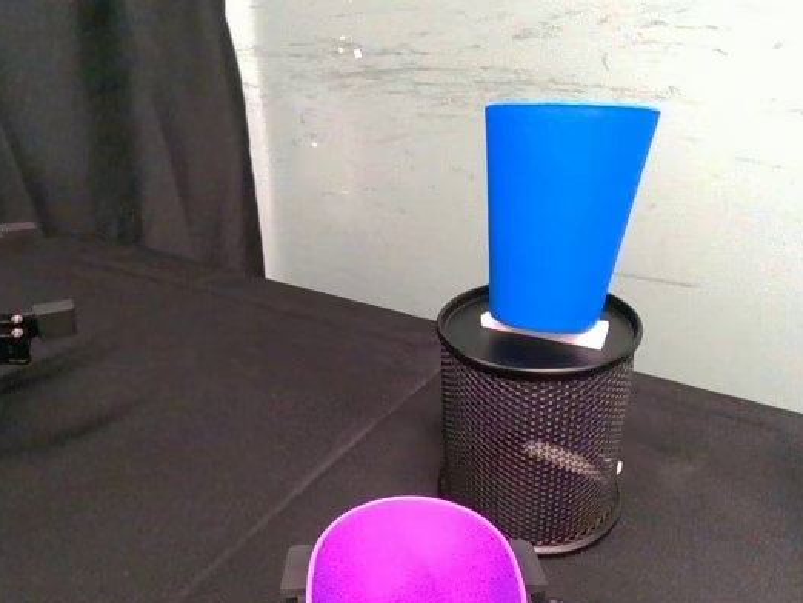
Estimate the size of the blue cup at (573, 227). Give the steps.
True size ≈ 8.2 cm
Edge pixels: (573, 103), (573, 333)
Size in pixels = 333 − 103 = 230 px
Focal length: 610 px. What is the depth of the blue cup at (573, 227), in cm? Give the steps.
Distance from the camera = focal length × true size ÷ size in pixels = 610 × 8.2 ÷ 230 = 21.7 cm
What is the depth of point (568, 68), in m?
0.612
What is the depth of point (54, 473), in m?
0.341
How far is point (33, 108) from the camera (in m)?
0.703
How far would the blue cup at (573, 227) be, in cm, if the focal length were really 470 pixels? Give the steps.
Distance from the camera = focal length × true size ÷ size in pixels = 470 × 8.2 ÷ 230 = 16.8 cm
